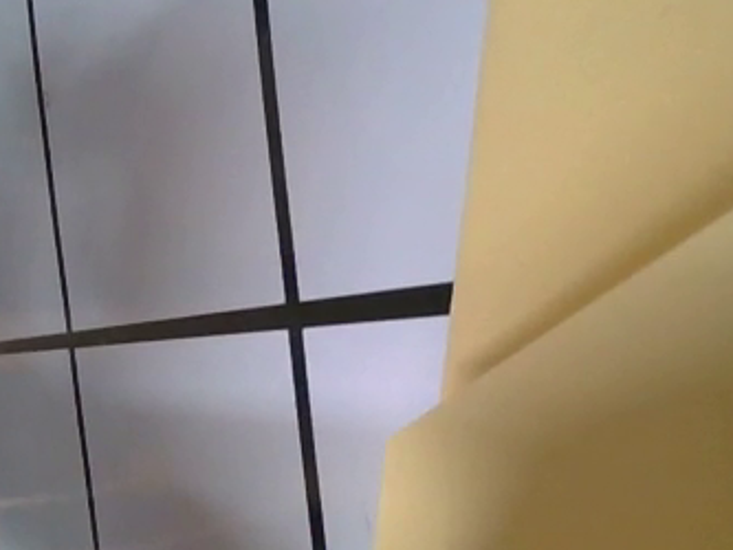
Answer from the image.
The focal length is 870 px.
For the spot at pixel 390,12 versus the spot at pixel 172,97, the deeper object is the spot at pixel 172,97.
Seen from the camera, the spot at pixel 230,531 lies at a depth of 15.4 cm.
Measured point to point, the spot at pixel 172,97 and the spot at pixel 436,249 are 7.4 cm apart.
